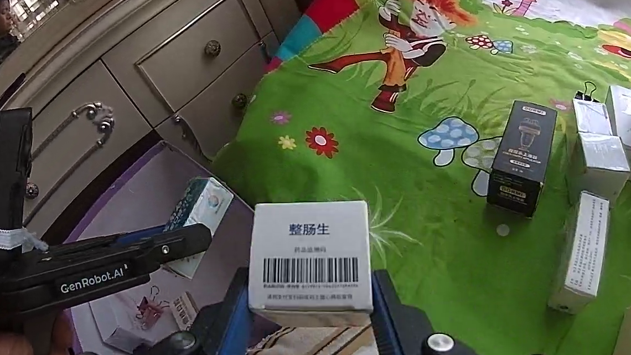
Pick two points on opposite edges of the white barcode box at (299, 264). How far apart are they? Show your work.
Physical span ~ 3.8 cm
Edge pixels: (249, 266), (369, 262)
Span in the image = sqrt((369 - 249)**2 + (266 - 262)**2) = 120 px
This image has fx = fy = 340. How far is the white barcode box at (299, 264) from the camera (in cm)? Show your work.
Distance from the camera = focal length * physical span / span in the image = 340 * 3.8 / 120 = 10.8 cm
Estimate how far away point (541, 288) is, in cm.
17.9
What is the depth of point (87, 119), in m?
0.426
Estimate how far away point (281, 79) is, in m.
0.369
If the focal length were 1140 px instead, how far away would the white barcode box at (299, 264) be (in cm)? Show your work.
Distance from the camera = focal length * physical span / span in the image = 1140 * 3.8 / 120 = 36.1 cm
